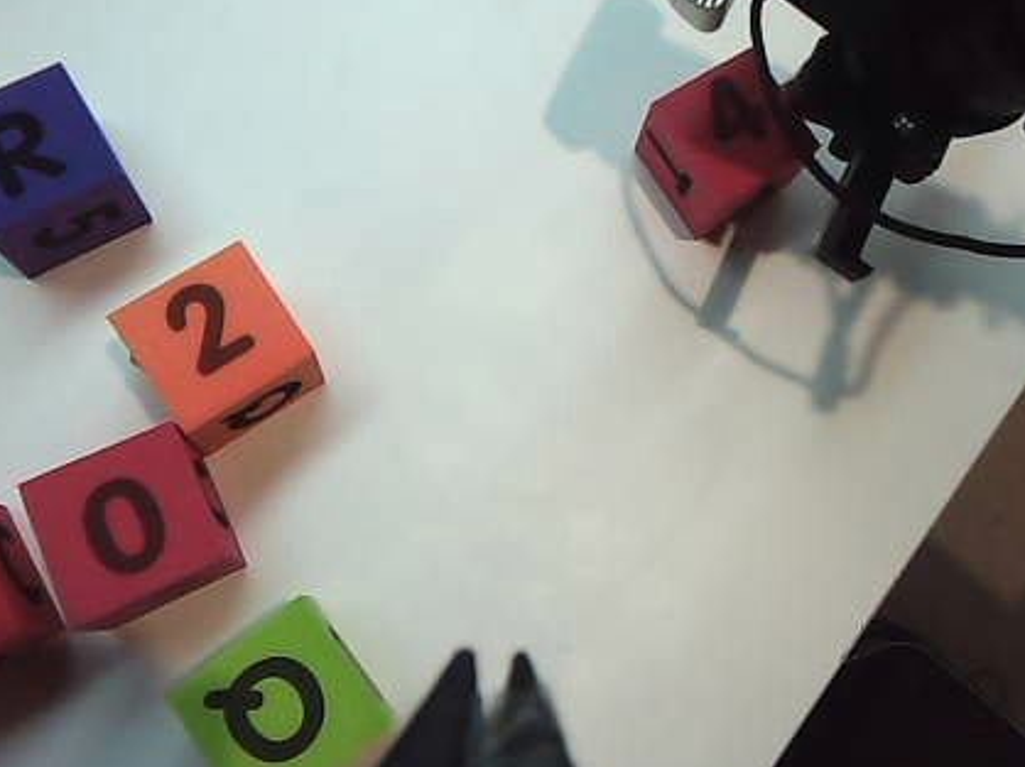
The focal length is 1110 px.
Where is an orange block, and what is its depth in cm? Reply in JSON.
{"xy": [214, 334], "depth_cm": 38.6}
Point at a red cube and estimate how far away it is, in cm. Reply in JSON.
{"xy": [131, 528], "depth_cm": 36.3}
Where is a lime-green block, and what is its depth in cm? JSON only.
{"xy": [278, 711], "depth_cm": 35.4}
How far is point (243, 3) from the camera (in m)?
0.48
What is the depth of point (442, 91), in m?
0.48
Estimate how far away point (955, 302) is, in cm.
49.3
